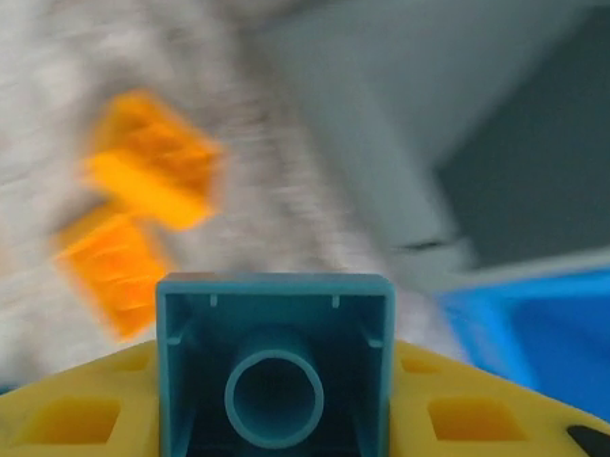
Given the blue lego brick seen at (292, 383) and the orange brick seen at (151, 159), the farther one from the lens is the orange brick.
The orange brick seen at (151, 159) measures 5 cm across.
